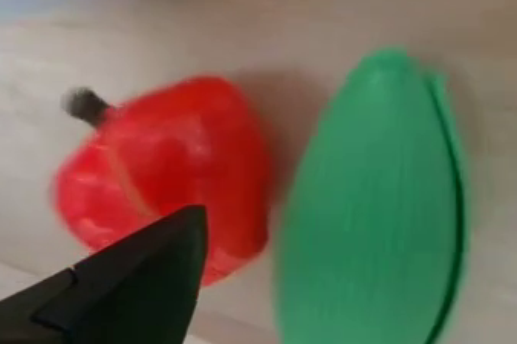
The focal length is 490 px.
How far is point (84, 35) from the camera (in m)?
0.18
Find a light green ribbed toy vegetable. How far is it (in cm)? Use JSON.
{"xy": [372, 237], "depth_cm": 11.2}
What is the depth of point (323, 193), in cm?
11.5
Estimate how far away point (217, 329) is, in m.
0.18
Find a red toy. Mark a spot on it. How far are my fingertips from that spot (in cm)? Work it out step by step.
Where the fingertips would meet: at (377, 223), depth: about 10.9 cm
Red toy: at (175, 152), depth: about 12.8 cm
Ahead = object depth - fingertip depth = 12.8 - 10.9 = 1.9 cm
Right of the fingertips: about -5.1 cm
Down from the fingertips: about -1.5 cm
Total distance = sqrt(ahead^2 + right^2 + down^2) = sqrt(1.9^2 + (-5.1)^2 + (-1.5)^2) = 5.6 cm
